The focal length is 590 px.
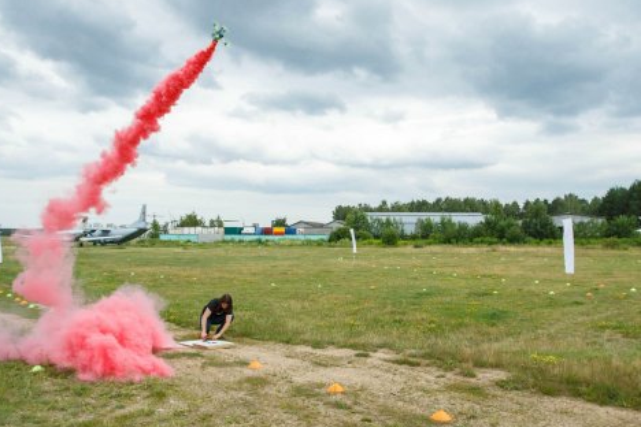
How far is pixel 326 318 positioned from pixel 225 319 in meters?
3.98

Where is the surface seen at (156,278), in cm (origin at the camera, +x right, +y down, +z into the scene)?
(-825, 329, 2940)

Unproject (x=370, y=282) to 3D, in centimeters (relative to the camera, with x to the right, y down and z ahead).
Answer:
(231, 321, 2726)

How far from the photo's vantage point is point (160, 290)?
24176mm

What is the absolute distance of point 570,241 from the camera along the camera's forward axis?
23221 mm

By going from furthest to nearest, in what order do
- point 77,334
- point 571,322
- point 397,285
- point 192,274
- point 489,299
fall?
point 192,274, point 397,285, point 489,299, point 571,322, point 77,334

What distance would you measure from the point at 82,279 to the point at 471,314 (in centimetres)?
1930

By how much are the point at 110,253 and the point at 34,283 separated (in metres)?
41.5

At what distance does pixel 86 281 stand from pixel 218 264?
1236 cm

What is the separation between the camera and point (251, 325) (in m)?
15.6

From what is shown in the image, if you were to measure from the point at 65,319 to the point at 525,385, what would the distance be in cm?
904

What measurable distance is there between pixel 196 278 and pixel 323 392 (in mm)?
20840

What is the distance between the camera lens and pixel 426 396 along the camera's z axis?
948cm

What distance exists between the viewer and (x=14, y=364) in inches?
430

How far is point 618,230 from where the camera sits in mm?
74686

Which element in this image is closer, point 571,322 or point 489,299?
point 571,322

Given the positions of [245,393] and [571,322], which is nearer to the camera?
[245,393]

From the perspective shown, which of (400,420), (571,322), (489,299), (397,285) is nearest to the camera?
(400,420)

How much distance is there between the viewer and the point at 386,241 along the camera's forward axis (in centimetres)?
7454

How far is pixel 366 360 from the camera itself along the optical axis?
1208 centimetres

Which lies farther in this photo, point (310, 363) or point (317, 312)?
point (317, 312)

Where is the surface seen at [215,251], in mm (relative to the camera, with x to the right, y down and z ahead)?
(-10717, 3868, 59802)

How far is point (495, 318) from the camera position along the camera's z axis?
56.3 feet
